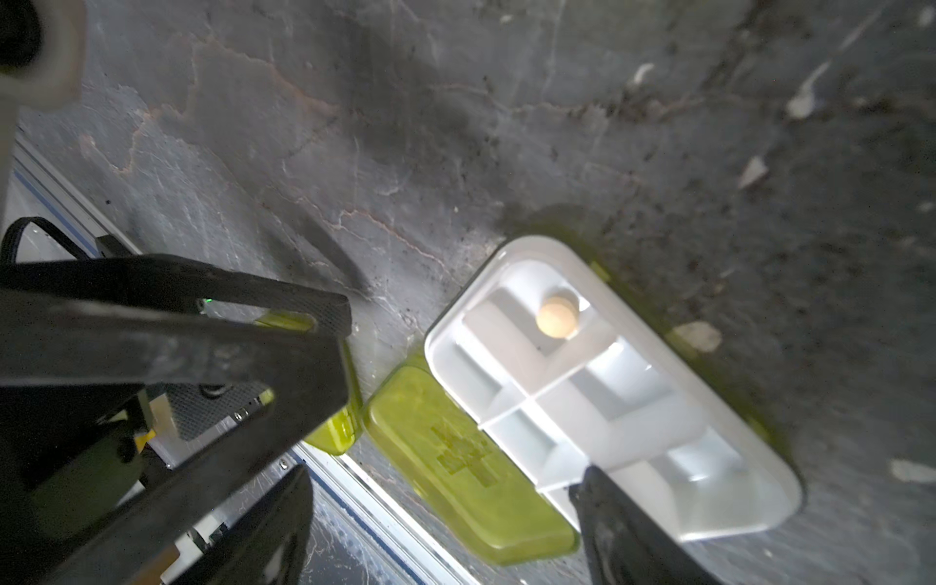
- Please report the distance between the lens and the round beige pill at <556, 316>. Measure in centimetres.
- 9.5 cm
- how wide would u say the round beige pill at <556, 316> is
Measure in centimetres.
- 1.2 cm
